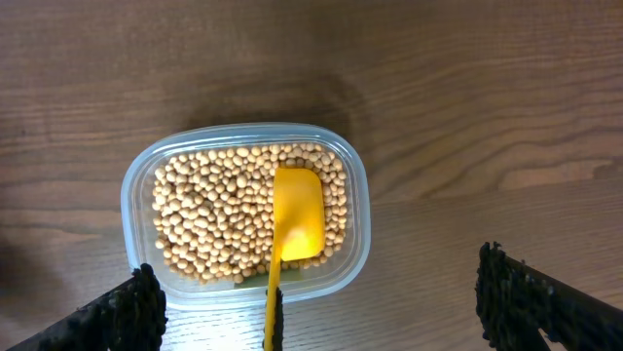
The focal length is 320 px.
The distance separating the scoop at pixel (297, 195) from the fingertips is 12cm.
